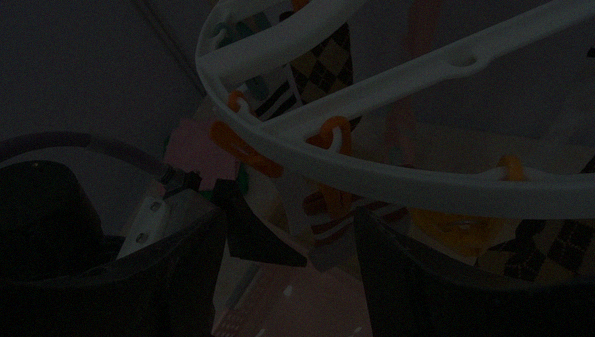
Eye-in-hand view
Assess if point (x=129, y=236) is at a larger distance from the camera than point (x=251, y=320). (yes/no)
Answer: no
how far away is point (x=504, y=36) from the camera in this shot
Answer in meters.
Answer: 0.13
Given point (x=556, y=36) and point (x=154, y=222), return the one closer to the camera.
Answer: point (x=154, y=222)
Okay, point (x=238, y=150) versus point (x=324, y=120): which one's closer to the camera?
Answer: point (x=324, y=120)
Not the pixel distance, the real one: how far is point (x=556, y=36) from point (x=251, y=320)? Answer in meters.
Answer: 0.66
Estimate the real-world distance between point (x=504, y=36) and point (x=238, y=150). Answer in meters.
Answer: 0.15
